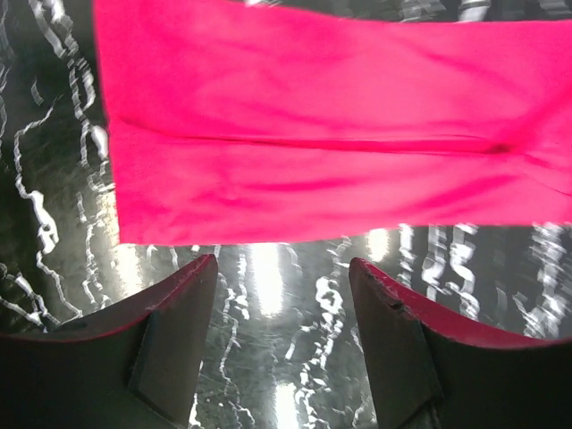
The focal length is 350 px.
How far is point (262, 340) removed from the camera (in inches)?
14.42

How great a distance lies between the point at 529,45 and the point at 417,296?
40.8 centimetres

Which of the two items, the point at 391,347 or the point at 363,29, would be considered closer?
the point at 391,347

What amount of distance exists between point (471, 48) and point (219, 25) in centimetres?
25.4

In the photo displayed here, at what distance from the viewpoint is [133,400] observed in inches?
2.85

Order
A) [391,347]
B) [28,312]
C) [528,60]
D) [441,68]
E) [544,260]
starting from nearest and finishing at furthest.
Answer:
1. [391,347]
2. [28,312]
3. [441,68]
4. [528,60]
5. [544,260]

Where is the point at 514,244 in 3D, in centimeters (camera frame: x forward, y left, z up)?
(42.9, -28.2, -3.3)

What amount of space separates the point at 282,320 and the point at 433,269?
185 millimetres

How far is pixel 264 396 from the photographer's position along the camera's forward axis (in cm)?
38.1

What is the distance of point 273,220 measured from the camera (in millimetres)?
335

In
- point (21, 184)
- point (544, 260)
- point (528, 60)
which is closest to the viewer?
point (21, 184)

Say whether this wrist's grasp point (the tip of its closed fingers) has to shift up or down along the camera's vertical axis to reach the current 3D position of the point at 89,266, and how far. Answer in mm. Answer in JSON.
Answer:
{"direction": "down", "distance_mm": 24}

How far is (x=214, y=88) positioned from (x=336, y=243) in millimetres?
191

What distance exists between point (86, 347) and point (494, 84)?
43.2cm

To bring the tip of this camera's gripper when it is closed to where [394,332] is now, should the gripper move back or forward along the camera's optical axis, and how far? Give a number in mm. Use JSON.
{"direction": "back", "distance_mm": 59}

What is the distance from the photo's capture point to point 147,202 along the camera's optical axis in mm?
298

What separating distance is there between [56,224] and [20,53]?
0.136 m

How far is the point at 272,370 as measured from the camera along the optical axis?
377 mm

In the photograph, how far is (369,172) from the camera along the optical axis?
34.7 cm

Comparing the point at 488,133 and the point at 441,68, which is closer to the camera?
the point at 441,68

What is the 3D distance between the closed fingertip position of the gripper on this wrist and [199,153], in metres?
0.181

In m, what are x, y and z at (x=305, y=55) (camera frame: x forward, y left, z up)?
(0.310, -0.016, 0.145)

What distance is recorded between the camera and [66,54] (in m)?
0.273

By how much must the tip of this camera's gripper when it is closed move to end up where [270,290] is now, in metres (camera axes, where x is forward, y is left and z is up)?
(0.208, 0.016, -0.056)

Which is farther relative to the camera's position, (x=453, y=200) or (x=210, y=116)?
(x=453, y=200)

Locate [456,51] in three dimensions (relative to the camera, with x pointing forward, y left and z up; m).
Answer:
(0.348, -0.170, 0.168)

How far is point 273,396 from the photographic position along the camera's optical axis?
0.384 m
